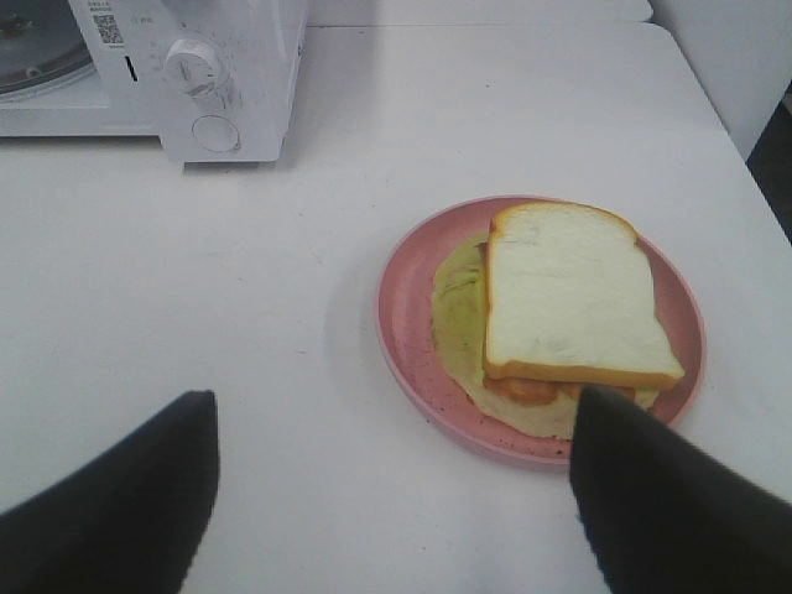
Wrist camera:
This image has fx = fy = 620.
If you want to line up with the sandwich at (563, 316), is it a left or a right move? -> right
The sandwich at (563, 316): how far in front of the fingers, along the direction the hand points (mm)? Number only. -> 236
